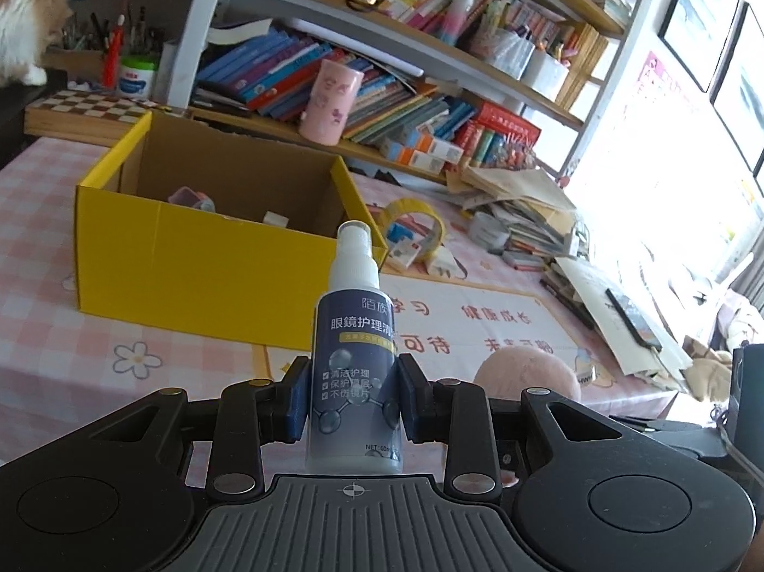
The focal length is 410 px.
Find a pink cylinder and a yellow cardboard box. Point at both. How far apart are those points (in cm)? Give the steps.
Pink cylinder: pixel (333, 92), depth ~ 73.6 cm
Yellow cardboard box: pixel (227, 274), depth ~ 29.4 cm
Difference in the image plane ~ 34.4 cm
Depth difference = 73.6 - 29.4 = 44.2 cm
Distance = sqrt(difference in the image plane**2 + depth difference**2) = sqrt(34.4**2 + 44.2**2) = 56.0 cm
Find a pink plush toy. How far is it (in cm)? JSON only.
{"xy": [510, 370], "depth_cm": 24.3}
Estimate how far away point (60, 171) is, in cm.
43.3
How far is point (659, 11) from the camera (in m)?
1.006
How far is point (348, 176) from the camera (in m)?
0.430
